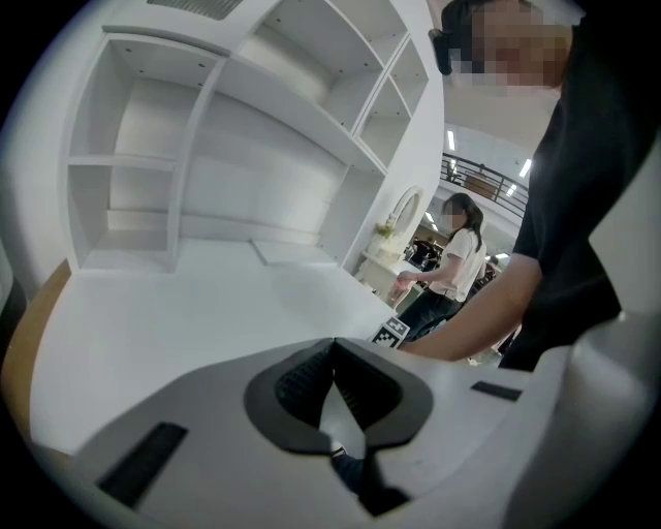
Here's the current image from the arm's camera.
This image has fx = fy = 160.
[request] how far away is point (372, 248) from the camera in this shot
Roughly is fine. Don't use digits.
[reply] One hundred thirty-seven centimetres
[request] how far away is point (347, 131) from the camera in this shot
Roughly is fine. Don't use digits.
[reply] Thirty-nine centimetres
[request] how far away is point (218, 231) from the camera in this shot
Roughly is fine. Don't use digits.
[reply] Fifty-one centimetres
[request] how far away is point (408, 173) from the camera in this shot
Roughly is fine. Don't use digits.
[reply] One hundred eighteen centimetres
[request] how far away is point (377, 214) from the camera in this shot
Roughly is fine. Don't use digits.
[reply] One hundred twenty-two centimetres
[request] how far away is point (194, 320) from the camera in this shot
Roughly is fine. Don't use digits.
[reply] Twenty-four centimetres
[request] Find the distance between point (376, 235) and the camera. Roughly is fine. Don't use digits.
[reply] One hundred thirty-five centimetres
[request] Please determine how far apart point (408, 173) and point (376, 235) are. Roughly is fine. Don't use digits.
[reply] Sixty-four centimetres
